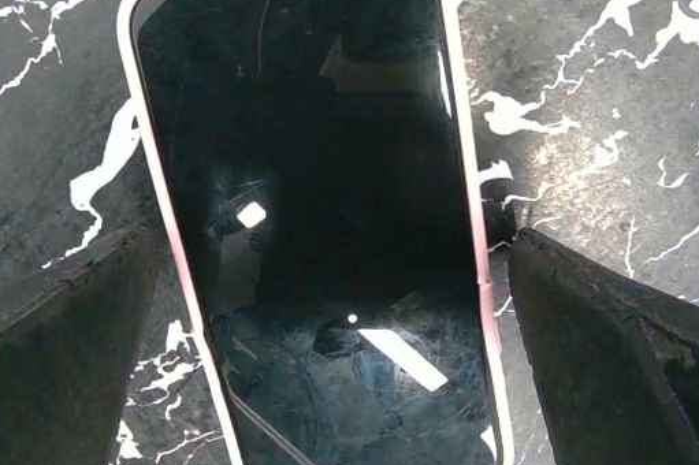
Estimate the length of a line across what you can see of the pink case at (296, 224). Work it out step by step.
Real size ≈ 7.8 cm
Opposite edges: (169, 240), (481, 202)
Size in pixels = √((481 - 169)² + (240 - 202)²) = 314 px
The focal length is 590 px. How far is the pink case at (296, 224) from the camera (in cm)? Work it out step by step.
Distance = focal length · real size / size in pixels = 590 · 7.8 / 314 = 14.7 cm
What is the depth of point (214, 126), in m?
0.138
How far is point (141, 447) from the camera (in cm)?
17.6
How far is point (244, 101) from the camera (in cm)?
13.6
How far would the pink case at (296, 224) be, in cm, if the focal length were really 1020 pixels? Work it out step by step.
Distance = focal length · real size / size in pixels = 1020 · 7.8 / 314 = 25.3 cm
